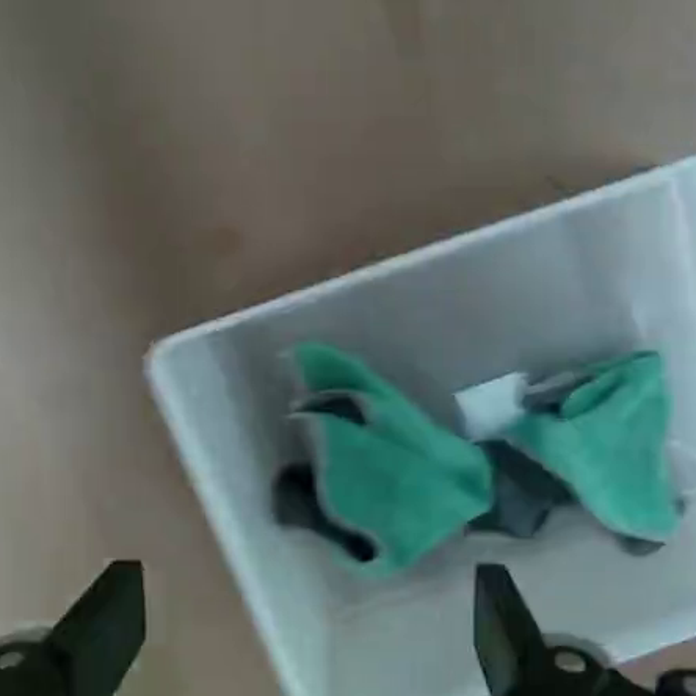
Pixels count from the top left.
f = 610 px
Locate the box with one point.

<499, 292>

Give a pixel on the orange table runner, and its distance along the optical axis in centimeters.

orange table runner not visible

